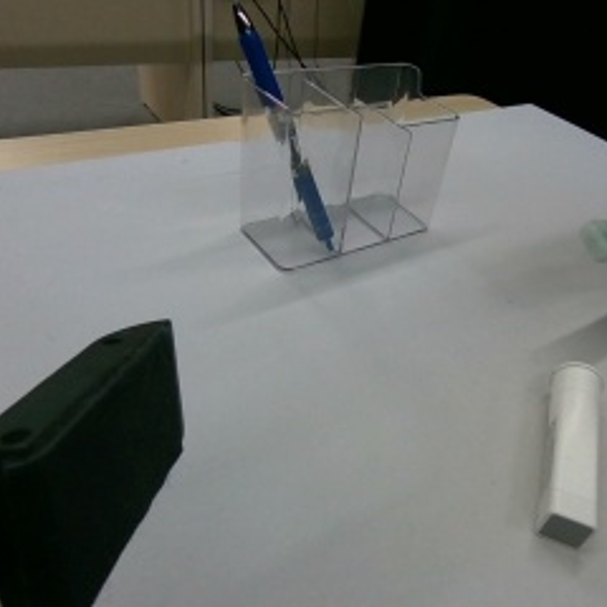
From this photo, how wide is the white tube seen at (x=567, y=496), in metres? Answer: 0.022 metres
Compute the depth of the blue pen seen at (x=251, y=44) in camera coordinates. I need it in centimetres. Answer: 29.5 centimetres
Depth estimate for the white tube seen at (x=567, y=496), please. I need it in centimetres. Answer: 22.1 centimetres
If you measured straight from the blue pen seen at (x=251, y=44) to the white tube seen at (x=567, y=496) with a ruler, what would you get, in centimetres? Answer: 27.2 centimetres
